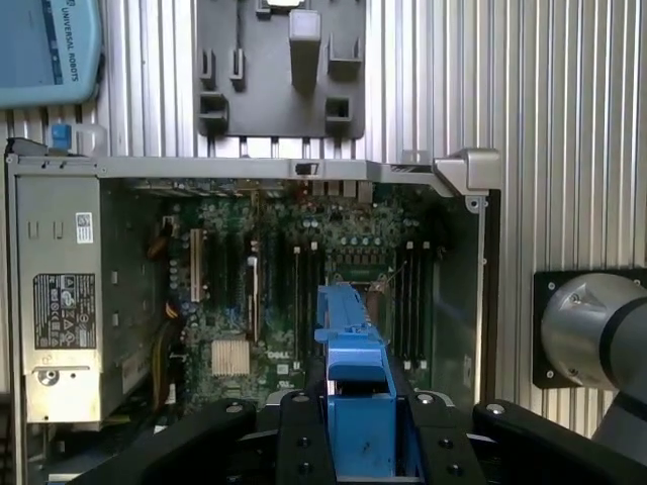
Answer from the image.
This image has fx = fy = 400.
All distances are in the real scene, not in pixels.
Question: distance point [372, 125] and point [178, 164]
Answer: Around 26.7 centimetres

Question: distance point [64, 21] and point [593, 40]
Answer: Around 65.1 centimetres

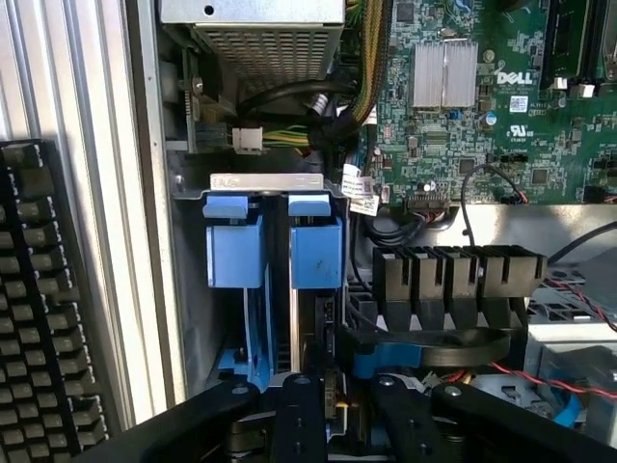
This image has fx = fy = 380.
Question: distance point [359, 179] and point [522, 153]
Answer: Around 14.9 centimetres

Question: distance point [234, 187] and point [217, 125]
Answer: Around 3.1 centimetres

